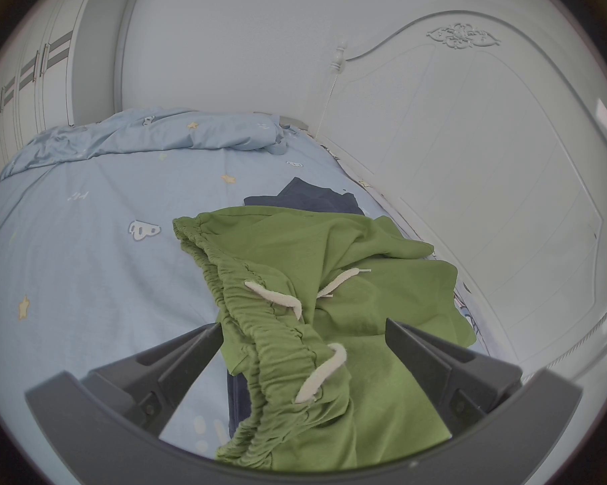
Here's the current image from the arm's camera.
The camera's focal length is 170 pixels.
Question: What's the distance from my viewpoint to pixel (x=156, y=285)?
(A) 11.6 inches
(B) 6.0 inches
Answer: B

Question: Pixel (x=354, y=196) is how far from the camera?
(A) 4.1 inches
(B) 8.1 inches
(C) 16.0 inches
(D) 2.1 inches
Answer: C

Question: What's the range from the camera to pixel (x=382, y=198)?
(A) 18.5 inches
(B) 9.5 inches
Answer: A

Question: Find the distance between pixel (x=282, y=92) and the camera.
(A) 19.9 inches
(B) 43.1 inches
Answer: B

